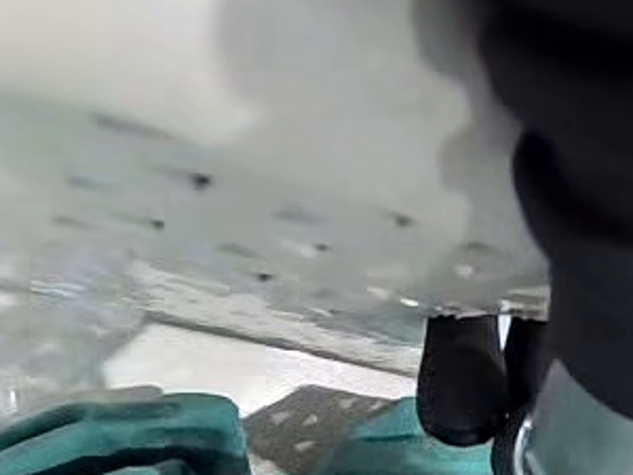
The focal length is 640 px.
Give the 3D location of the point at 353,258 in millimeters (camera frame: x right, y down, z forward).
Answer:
(6, 4, 109)

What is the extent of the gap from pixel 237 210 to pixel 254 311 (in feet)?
0.250

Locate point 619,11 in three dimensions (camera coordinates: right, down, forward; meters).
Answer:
(0.021, -0.016, 0.043)

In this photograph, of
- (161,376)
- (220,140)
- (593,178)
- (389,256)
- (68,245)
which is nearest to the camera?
(593,178)

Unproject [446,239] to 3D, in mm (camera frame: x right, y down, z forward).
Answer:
(18, 0, 89)

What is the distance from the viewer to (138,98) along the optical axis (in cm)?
7.2

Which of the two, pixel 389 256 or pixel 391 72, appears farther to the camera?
pixel 389 256

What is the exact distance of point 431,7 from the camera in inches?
2.16

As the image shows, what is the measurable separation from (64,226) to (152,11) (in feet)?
0.253

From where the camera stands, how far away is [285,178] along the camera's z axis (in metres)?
0.083

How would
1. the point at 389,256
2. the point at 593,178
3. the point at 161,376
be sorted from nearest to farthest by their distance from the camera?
the point at 593,178
the point at 389,256
the point at 161,376

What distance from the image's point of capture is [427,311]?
13.0 cm

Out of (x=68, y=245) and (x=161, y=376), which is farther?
(x=161, y=376)

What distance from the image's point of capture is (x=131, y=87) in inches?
2.78

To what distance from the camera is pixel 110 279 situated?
17.6 cm

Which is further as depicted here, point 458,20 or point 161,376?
point 161,376

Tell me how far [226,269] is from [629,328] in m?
0.089

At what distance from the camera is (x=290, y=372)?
10.02 inches

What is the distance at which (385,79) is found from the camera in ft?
0.208

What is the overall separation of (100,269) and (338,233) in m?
0.082

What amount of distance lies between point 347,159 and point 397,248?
26 mm

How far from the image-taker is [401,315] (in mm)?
137
